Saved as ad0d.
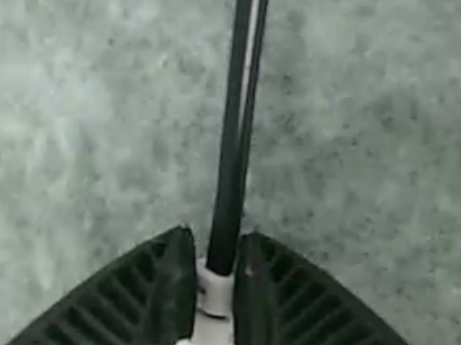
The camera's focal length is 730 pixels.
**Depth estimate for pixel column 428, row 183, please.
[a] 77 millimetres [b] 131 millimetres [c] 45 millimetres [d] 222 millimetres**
[b] 131 millimetres

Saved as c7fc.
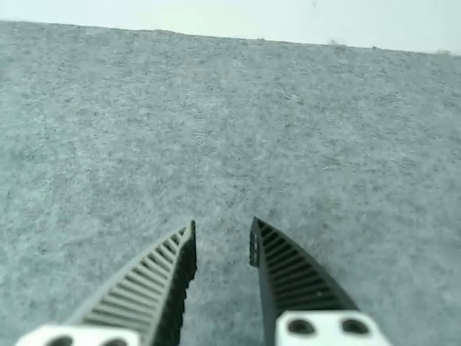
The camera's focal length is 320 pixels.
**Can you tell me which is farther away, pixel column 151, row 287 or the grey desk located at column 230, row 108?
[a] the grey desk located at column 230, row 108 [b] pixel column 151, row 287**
[a] the grey desk located at column 230, row 108

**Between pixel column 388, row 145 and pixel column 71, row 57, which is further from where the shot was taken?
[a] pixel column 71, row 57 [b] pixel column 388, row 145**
[a] pixel column 71, row 57

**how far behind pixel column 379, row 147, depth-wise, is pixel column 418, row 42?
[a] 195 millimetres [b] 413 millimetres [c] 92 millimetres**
[c] 92 millimetres

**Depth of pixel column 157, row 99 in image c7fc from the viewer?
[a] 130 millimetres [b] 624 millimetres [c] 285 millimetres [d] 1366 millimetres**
[c] 285 millimetres

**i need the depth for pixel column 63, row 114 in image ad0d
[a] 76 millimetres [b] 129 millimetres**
[b] 129 millimetres

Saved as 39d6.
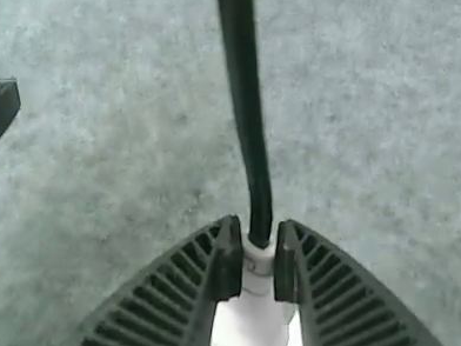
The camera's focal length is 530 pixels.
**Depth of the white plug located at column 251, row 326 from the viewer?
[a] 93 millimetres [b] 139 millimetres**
[b] 139 millimetres

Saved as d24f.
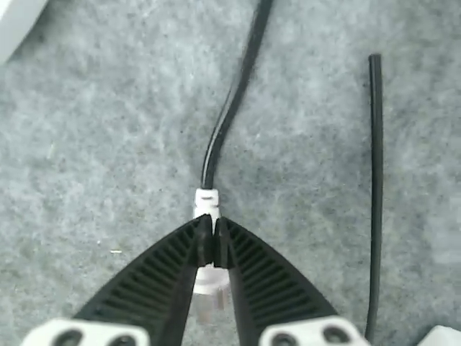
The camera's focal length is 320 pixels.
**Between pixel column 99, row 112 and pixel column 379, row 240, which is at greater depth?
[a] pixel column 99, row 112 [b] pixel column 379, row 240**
[b] pixel column 379, row 240

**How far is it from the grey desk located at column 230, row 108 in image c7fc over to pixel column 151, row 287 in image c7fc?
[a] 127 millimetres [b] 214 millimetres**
[b] 214 millimetres

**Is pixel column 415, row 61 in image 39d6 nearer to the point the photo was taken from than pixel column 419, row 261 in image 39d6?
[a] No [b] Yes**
[a] No

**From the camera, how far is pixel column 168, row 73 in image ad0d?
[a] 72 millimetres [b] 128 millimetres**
[b] 128 millimetres

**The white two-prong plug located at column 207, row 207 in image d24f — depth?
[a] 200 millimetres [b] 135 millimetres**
[b] 135 millimetres

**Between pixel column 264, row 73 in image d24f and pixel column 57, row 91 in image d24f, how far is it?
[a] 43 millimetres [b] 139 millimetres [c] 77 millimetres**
[c] 77 millimetres

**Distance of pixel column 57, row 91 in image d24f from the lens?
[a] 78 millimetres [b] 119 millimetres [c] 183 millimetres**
[b] 119 millimetres

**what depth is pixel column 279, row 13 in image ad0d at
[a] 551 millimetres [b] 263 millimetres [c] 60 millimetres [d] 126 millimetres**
[d] 126 millimetres

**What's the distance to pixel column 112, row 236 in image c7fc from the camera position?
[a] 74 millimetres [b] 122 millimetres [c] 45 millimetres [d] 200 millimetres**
[d] 200 millimetres

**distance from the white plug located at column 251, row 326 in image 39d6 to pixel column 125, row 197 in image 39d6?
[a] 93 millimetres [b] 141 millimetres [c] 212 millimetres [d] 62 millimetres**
[b] 141 millimetres

